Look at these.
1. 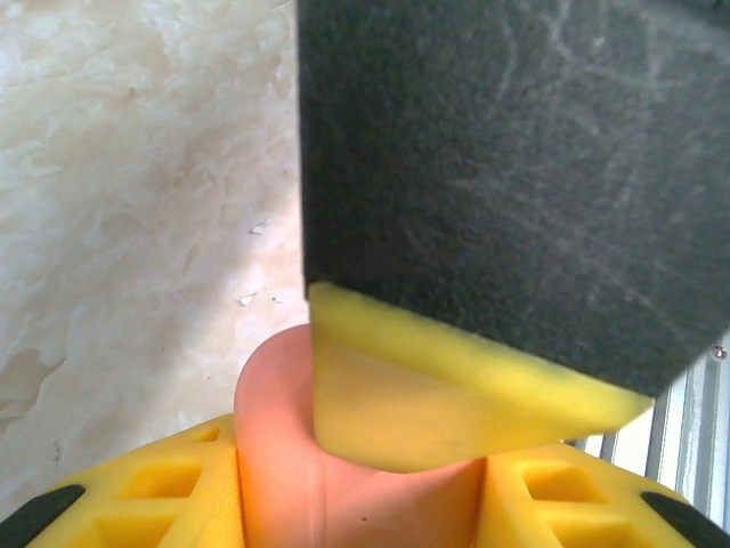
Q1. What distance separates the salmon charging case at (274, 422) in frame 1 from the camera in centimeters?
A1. roughly 7.0 cm

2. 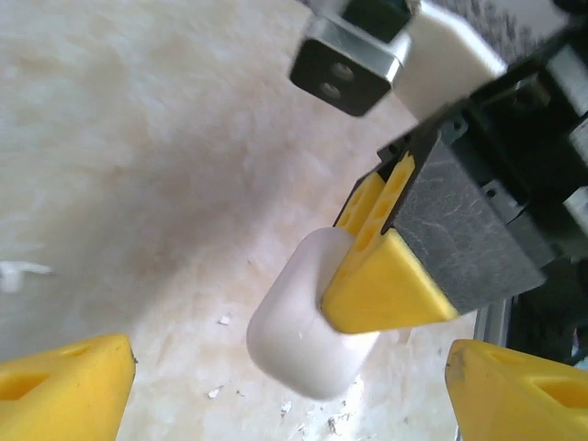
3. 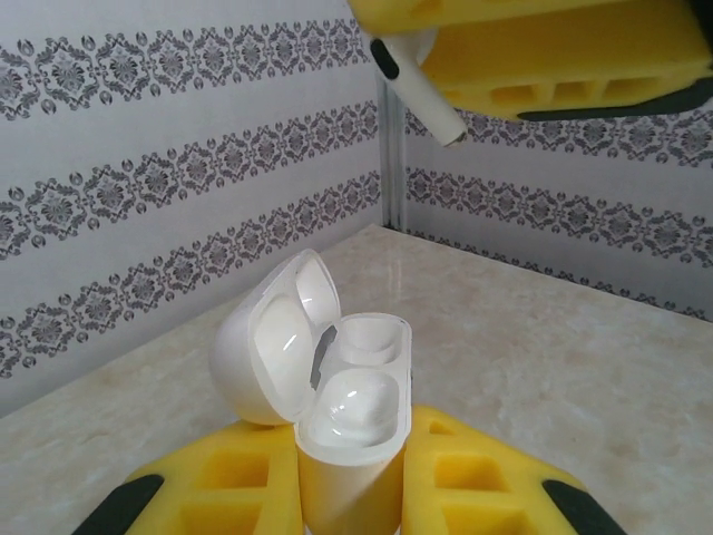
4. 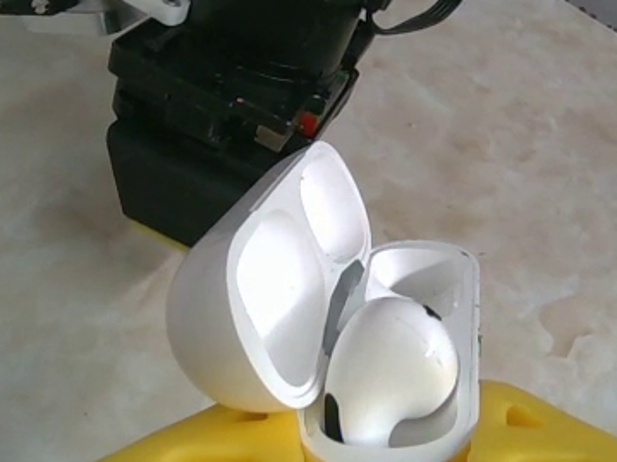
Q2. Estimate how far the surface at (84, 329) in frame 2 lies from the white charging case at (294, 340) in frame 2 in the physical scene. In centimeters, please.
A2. roughly 18.7 cm

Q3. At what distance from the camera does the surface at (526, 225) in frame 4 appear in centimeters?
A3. roughly 39.2 cm

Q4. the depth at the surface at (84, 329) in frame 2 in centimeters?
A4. roughly 24.3 cm

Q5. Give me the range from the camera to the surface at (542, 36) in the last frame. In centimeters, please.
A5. roughly 53.7 cm

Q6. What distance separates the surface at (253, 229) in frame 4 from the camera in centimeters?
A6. roughly 8.1 cm

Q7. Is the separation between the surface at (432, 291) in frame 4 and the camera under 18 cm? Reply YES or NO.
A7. YES

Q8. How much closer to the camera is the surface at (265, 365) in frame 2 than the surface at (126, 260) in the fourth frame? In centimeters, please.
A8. 18.3 cm

